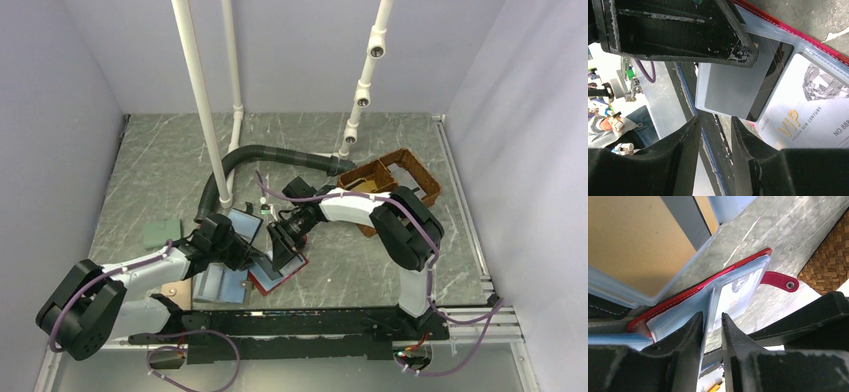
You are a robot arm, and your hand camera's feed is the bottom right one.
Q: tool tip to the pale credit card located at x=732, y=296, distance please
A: 4.2 cm.
